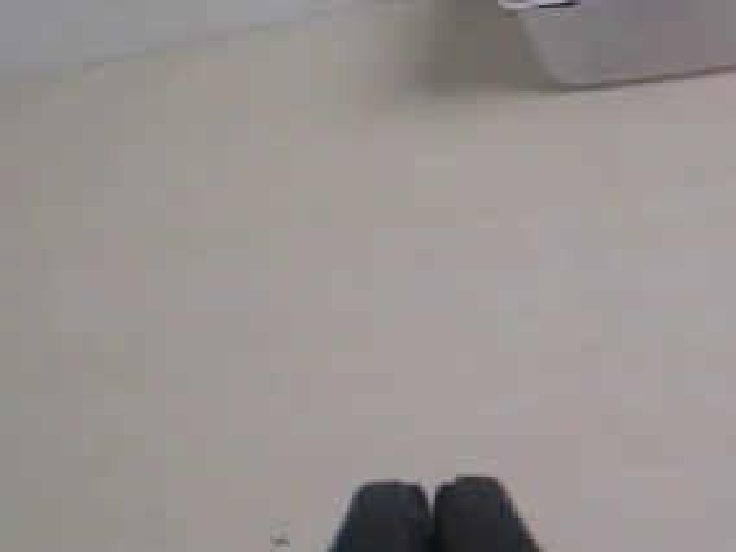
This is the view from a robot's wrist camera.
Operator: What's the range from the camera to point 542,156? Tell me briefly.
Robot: Roughly 59.9 cm from the viewpoint.
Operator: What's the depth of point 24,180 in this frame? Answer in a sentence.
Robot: The depth is 79.5 cm.
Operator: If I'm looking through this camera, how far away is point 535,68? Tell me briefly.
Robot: Roughly 65.5 cm.
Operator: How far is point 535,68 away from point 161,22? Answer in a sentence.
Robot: My estimate is 28.8 cm.
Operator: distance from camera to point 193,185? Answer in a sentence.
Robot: The camera is 71.3 cm from point 193,185.
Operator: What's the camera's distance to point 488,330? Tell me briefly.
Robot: 53.2 cm from the camera.
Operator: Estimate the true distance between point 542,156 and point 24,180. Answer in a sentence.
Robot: I'd say 35.3 cm.
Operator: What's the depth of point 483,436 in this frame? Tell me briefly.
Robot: About 49.3 cm.
